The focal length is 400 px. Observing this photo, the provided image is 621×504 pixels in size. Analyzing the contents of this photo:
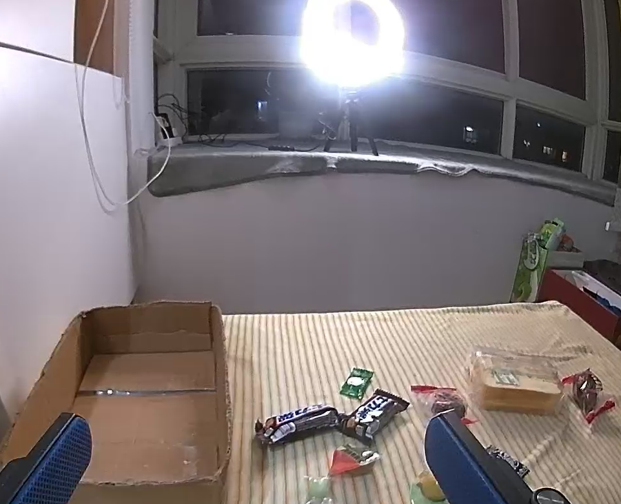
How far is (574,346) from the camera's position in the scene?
479mm

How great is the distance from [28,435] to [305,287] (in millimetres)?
788

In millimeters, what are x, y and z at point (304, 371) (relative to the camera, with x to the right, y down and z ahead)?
(-5, 128, 417)

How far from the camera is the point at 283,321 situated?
51.6 cm

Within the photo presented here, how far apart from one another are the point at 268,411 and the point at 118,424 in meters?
0.14

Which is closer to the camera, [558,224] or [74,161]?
[74,161]

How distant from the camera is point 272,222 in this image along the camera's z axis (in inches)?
36.03

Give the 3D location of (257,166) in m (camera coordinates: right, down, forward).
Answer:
(-0.115, -0.191, 0.870)

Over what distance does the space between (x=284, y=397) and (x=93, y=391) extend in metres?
0.19

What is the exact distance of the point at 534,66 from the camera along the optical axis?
5.430 ft

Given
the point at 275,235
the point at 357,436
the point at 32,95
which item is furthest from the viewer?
the point at 275,235

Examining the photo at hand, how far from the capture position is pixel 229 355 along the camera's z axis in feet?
1.43

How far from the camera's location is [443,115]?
1683mm

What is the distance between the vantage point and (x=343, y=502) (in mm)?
253

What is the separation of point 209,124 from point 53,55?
1153 mm

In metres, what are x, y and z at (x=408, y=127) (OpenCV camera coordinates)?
(0.439, -0.553, 1.670)

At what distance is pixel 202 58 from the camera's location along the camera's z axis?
1.40 metres

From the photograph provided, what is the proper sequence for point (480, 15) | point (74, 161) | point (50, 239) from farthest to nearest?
1. point (480, 15)
2. point (74, 161)
3. point (50, 239)

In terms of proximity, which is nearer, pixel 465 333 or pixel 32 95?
pixel 32 95

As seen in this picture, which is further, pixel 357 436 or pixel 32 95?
pixel 32 95

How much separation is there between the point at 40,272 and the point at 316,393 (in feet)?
1.16

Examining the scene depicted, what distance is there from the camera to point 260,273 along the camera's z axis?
3.112 feet

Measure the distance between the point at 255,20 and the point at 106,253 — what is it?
121.2 centimetres
